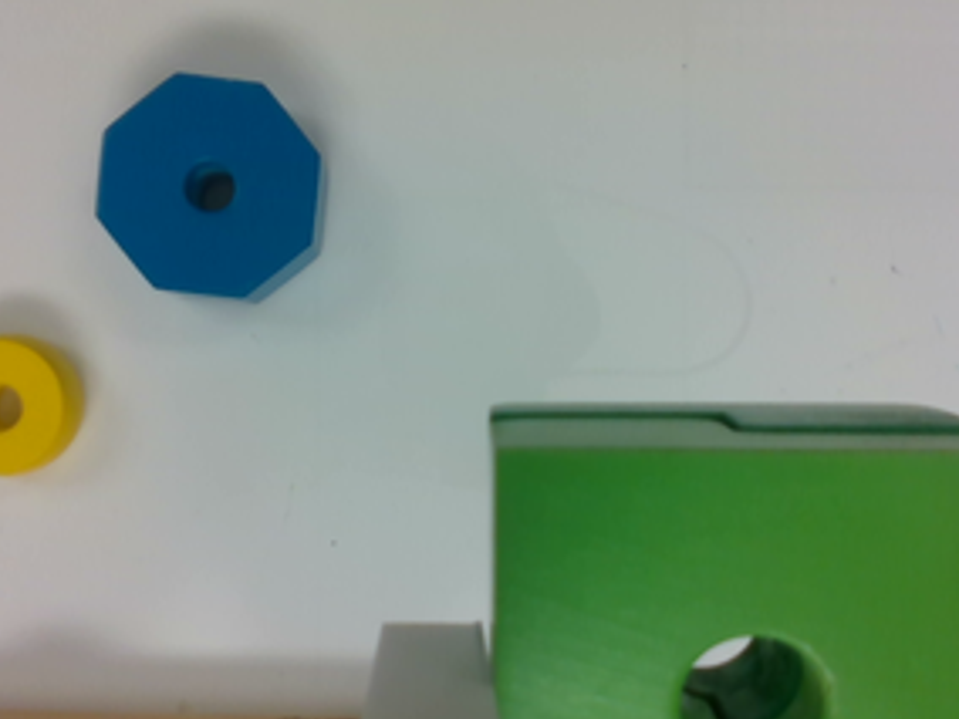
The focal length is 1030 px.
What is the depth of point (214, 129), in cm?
33.7
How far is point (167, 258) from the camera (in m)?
0.34
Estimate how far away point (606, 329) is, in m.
0.37
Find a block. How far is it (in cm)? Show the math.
Location: (211, 173)
Endpoints: (99, 173), (317, 198)
Size in pixels = sqrt((317 - 99)^2 + (198 - 173)^2) = 219 px
Actual size: about 7.0 cm
Distance = focal length * actual size / size in pixels = 1030 * 7.0 / 219 = 32.9 cm
